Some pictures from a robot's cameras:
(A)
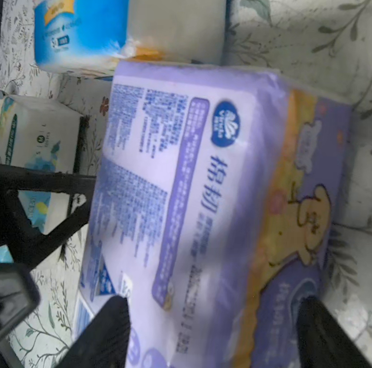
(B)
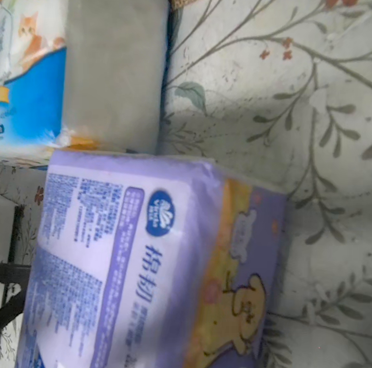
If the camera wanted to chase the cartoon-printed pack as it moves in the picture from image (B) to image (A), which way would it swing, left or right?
Right.
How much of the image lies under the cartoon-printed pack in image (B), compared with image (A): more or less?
Less.
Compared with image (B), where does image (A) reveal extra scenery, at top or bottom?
Bottom.
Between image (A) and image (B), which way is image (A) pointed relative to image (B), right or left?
Left.
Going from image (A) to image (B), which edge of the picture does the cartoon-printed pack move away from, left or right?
Right.
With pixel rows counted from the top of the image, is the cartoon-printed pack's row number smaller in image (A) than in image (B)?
Yes.
